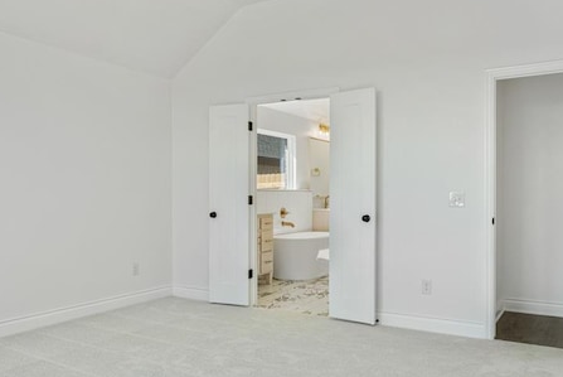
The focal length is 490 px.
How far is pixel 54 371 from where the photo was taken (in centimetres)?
311

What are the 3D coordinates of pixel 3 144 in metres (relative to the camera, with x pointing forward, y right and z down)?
(3.93, -2.22, -0.35)

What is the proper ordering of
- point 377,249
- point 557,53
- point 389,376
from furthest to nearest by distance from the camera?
1. point 377,249
2. point 557,53
3. point 389,376

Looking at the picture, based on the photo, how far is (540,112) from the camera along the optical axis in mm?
4688

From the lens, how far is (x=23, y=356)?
3415mm

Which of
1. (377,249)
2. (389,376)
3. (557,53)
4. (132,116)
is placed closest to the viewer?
(389,376)

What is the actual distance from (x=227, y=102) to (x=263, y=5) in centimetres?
104

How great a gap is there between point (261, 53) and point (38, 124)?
84.8 inches

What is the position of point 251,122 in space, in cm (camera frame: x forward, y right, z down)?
(498, -31, -67)

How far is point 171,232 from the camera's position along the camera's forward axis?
18.1 ft

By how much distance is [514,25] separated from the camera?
369 cm

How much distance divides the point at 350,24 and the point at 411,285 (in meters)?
2.35

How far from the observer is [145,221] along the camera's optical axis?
5.20 metres

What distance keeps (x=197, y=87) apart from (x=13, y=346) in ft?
9.89

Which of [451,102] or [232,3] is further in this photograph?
[232,3]

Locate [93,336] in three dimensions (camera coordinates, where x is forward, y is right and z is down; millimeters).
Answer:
(3898, -1483, 1165)

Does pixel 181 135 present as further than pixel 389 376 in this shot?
Yes

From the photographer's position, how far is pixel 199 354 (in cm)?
341

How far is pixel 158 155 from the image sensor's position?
536cm

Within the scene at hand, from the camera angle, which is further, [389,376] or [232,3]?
[232,3]

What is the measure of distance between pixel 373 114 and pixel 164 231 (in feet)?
8.74

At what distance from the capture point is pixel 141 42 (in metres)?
4.75

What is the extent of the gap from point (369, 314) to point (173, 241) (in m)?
2.42
